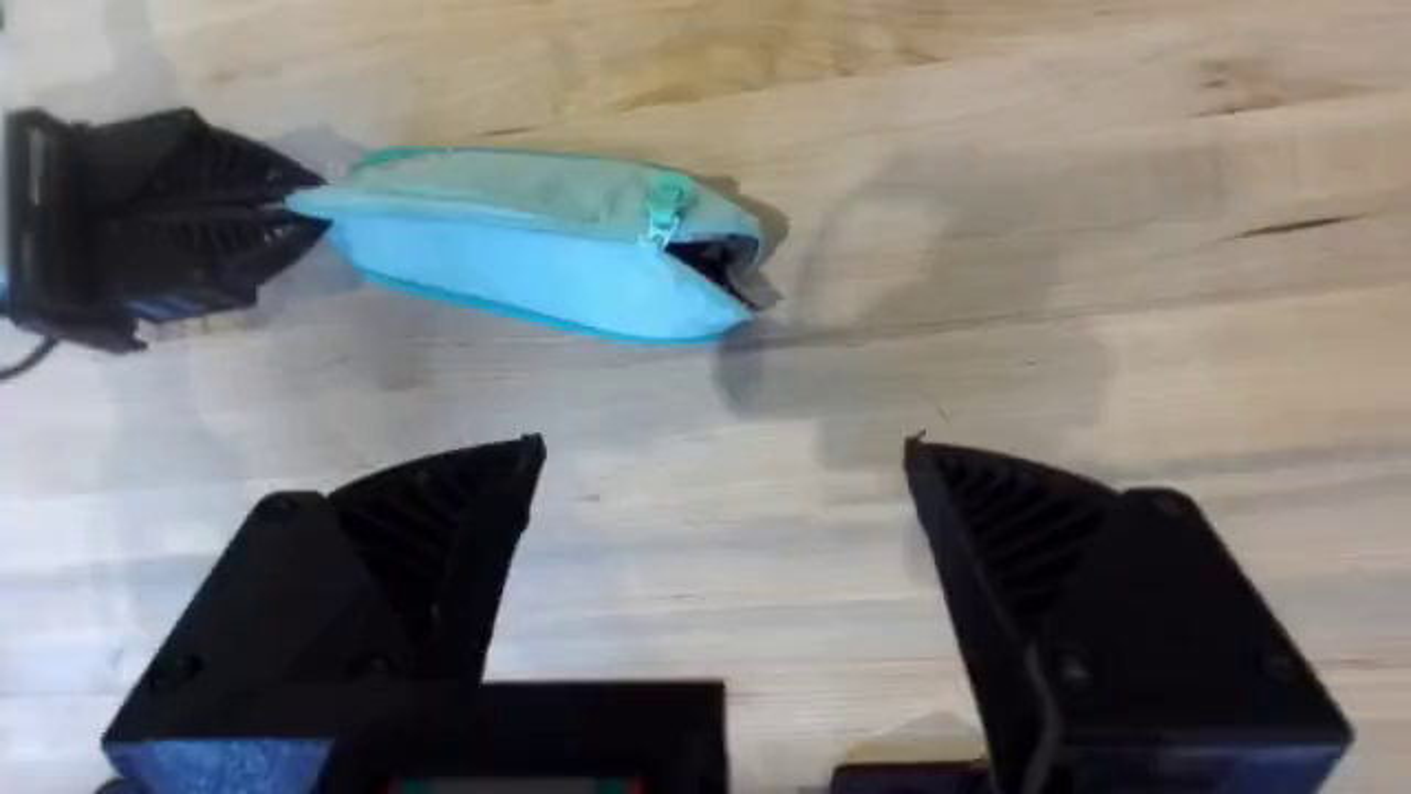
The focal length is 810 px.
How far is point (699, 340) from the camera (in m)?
0.44
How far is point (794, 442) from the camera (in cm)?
44.8
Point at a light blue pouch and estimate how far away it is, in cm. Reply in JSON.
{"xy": [585, 243], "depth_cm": 35.5}
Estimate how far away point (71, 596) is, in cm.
54.0
